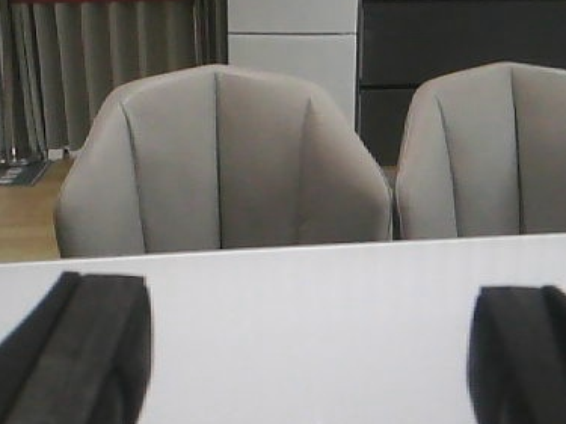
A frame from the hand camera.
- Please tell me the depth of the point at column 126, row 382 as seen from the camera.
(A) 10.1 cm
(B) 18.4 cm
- A
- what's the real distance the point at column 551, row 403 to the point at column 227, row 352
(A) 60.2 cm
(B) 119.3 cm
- A
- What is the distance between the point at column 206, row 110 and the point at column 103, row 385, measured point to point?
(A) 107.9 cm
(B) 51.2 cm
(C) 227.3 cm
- A
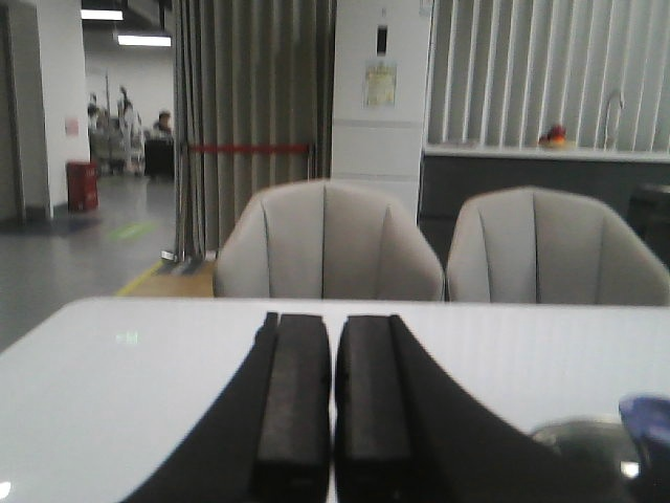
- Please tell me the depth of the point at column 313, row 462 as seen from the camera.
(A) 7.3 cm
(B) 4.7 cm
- A
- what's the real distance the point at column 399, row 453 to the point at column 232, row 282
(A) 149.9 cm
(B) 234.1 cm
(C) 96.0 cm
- C
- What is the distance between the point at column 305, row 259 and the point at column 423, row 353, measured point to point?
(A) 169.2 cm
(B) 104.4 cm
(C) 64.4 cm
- B
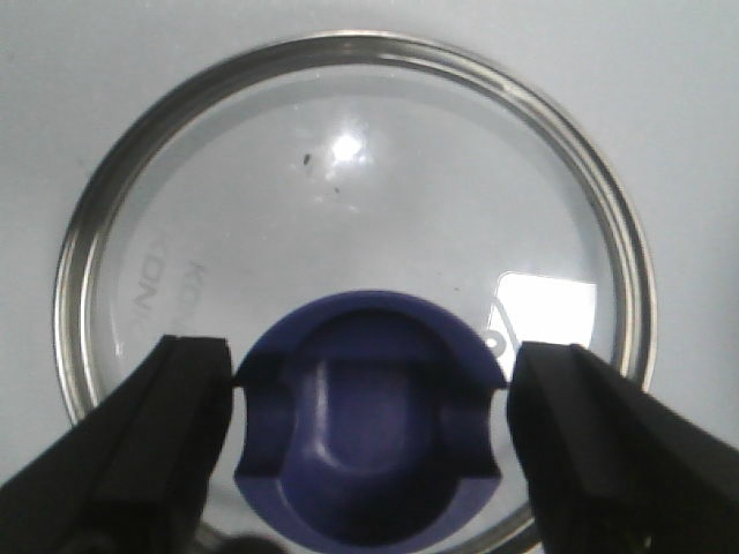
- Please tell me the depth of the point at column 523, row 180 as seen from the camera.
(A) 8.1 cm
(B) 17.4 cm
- B
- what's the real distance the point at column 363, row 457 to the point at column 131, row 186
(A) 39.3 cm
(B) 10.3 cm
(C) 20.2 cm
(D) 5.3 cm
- B
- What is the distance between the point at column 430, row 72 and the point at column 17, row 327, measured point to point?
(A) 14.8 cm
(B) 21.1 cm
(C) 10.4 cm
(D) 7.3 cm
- A
